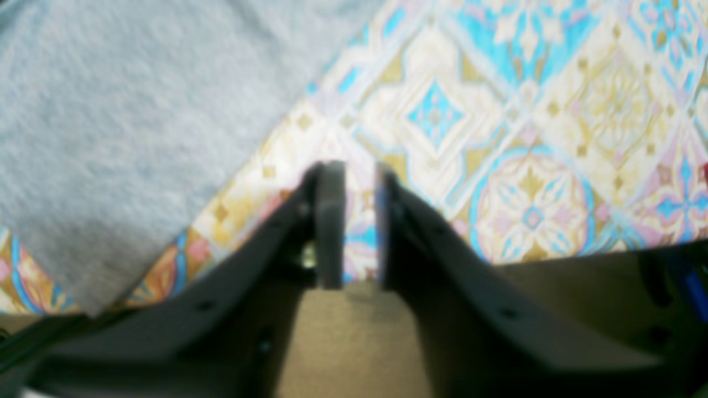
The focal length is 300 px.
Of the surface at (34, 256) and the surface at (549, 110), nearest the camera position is the surface at (34, 256).
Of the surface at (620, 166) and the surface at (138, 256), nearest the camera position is the surface at (138, 256).
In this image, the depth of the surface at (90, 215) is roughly 148 millimeters.
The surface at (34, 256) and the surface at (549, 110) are 294 millimeters apart.
